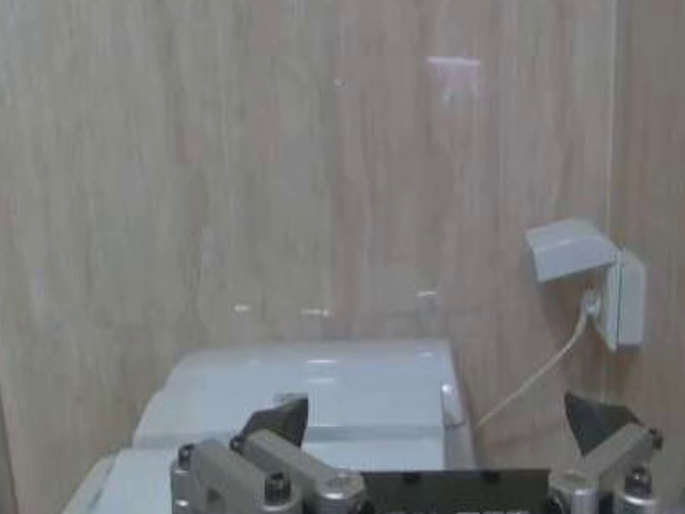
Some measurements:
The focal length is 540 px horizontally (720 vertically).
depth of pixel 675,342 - 61.9 cm
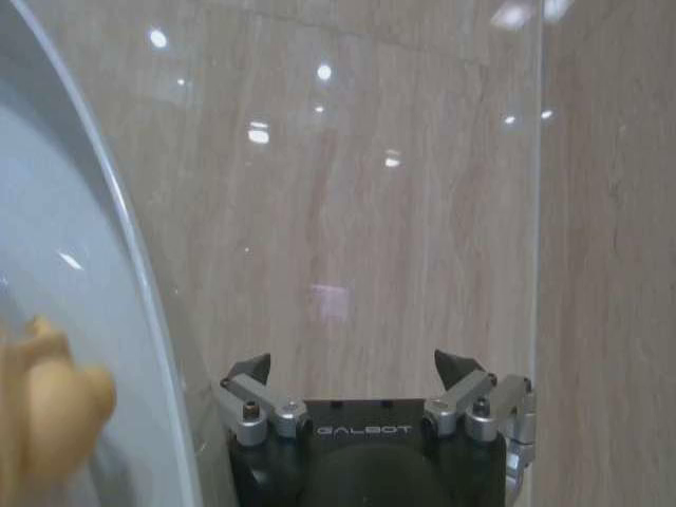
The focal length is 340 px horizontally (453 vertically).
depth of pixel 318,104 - 49.3 cm
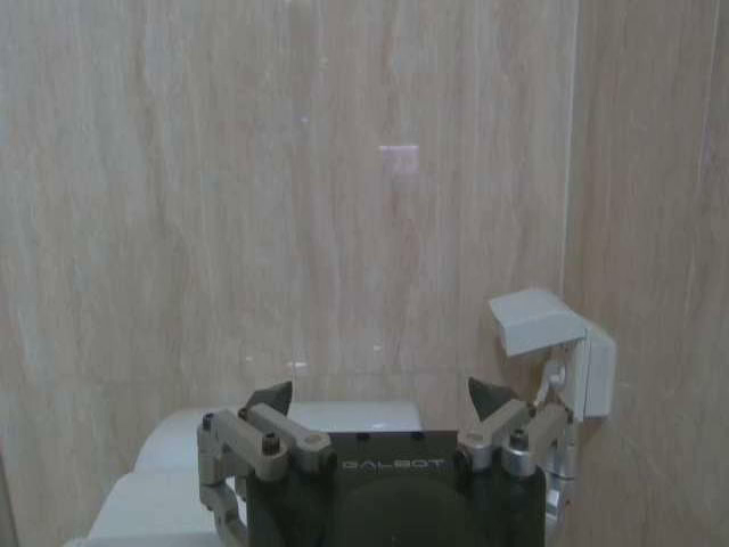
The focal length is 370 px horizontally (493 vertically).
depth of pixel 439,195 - 63.0 cm
